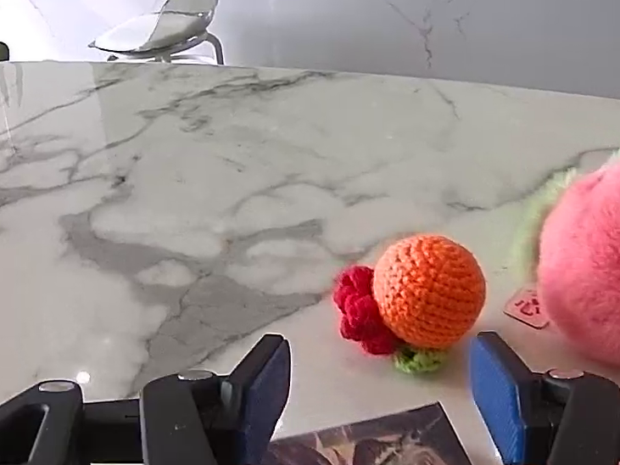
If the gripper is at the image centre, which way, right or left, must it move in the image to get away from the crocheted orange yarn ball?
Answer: left
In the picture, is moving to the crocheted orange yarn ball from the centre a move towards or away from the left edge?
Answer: away from
